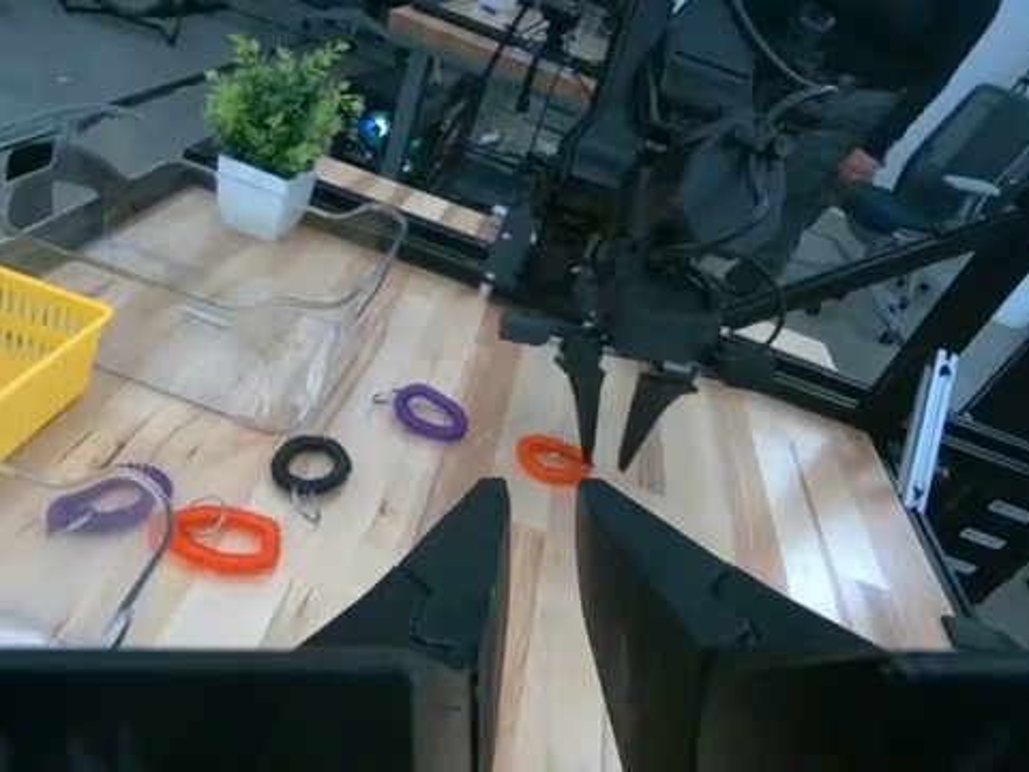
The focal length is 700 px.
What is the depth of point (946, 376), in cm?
64.6
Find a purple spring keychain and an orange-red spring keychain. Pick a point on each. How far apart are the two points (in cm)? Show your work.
Purple spring keychain: pixel (446, 432), depth ≈ 50.4 cm
Orange-red spring keychain: pixel (200, 522), depth ≈ 38.5 cm
Gap across the image ≈ 13.8 cm
Depth gap = 50.4 - 38.5 = 11.9 cm
Total distance = √(gap across the image² + depth gap²) = √(13.8² + 11.9²) = 18.2 cm
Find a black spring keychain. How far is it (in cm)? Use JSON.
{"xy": [299, 485], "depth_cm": 42.1}
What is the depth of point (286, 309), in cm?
57.3
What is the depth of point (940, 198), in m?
3.14
